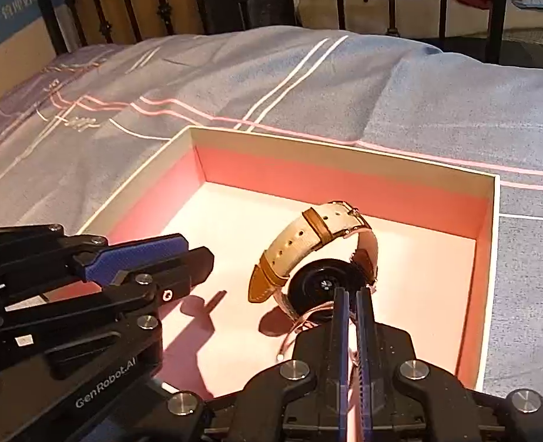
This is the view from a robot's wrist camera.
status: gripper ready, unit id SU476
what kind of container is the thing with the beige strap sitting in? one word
box
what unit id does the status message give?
unit id SU476
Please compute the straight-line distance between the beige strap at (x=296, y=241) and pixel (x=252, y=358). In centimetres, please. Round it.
Around 7 cm
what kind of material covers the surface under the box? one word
fabric
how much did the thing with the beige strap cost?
can't tell from the photo
